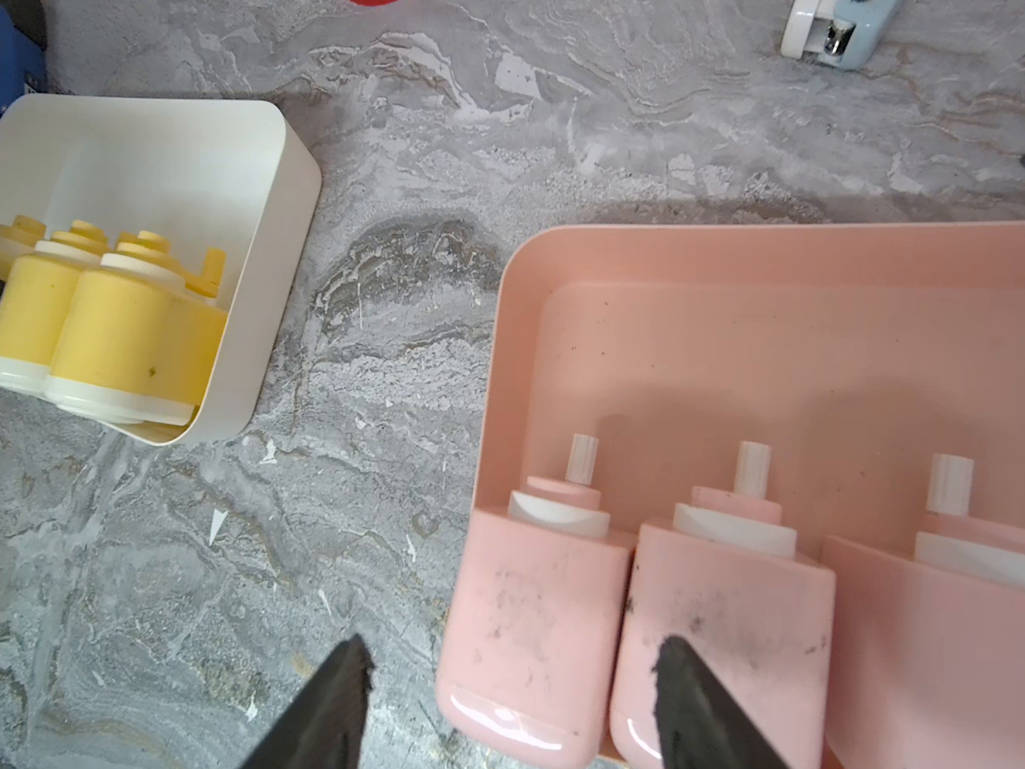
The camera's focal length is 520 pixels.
Operator: Between the blue stapler at column 21, row 35 and the end pink sharpener at column 541, row 580, what's closest to the camera?
Robot: the end pink sharpener
Operator: Estimate the true distance between the end pink sharpener at column 541, row 580 and the blue stapler at column 21, row 35. Report lengths in centimetres.
Robot: around 58.8 cm
Operator: Tell me the width of the end pink sharpener at column 541, row 580 in the real world. Report lengths in centimetres.
Robot: around 5.2 cm
